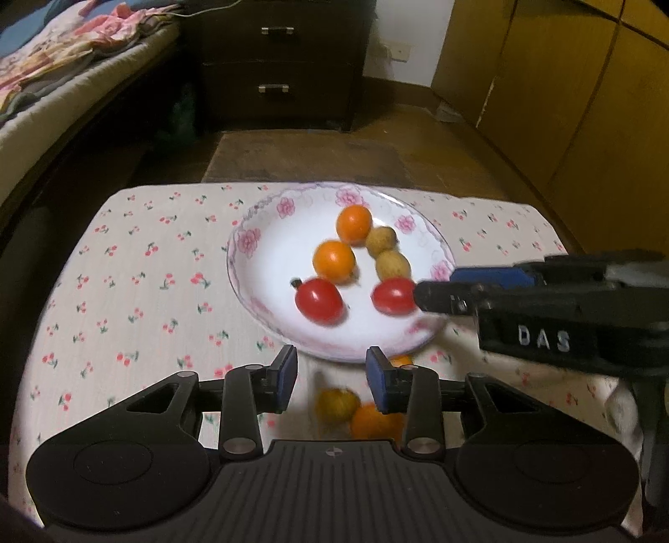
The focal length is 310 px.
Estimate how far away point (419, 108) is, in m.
1.288
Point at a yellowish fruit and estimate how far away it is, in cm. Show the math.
Location: (337, 405)
Edge pixels: (314, 407), (360, 407)
Span in pixels = 360 - 314 = 46 px
Physical span ~ 2.9 cm
Depth = focal length * physical span / span in pixels = 310 * 2.9 / 46 = 19.5 cm
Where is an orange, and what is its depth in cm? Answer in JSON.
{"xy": [374, 422], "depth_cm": 17.0}
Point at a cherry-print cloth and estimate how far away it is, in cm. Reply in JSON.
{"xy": [137, 267], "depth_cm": 24.4}
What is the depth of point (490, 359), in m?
0.235
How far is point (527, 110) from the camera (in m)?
0.704
